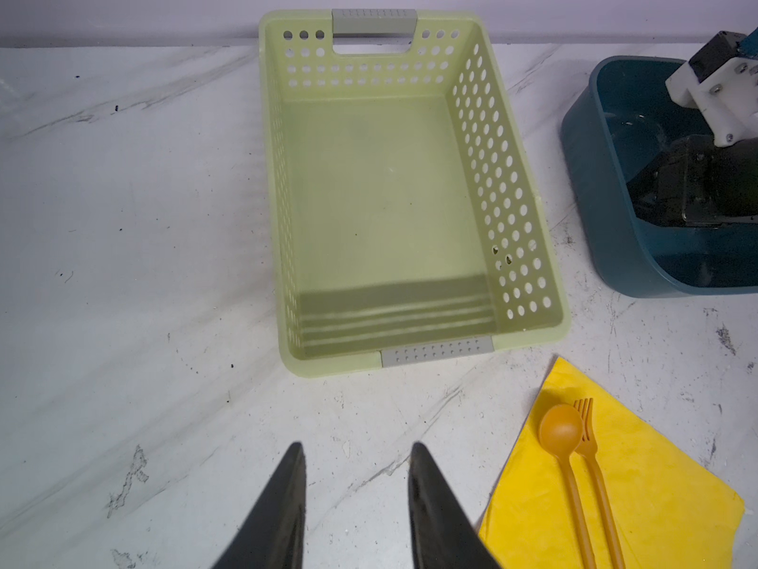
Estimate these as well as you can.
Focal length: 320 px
the dark blue bin seen at (x=612, y=222) offset from fingertips along pointing direction (mm): 232
TCP proximity winner the yellow paper napkin seen at (x=662, y=497) vs the orange spoon seen at (x=561, y=434): orange spoon
fingertip offset to the light green basket seen at (x=528, y=197) (mm): right by 141, then up by 28, then forward by 198
lateral gap from the jaws to the dark blue bin seen at (x=612, y=222) (mm): right by 246
